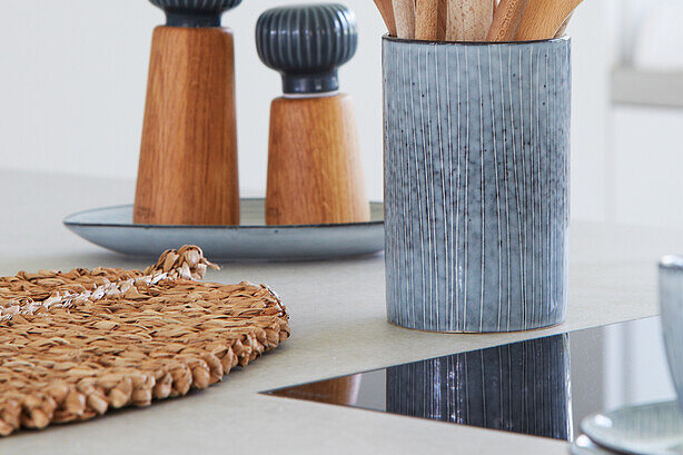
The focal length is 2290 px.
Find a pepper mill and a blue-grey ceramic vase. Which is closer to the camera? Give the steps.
Pepper mill: at (190, 90), depth: about 143.2 cm
Blue-grey ceramic vase: at (475, 183), depth: about 119.1 cm
Compare the depths: 119.1 < 143.2
Closer to the camera: blue-grey ceramic vase
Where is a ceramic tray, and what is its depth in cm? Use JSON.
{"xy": [231, 236], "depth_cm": 138.4}
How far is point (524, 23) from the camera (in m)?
1.243
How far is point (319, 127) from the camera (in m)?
1.429
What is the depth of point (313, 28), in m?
1.424
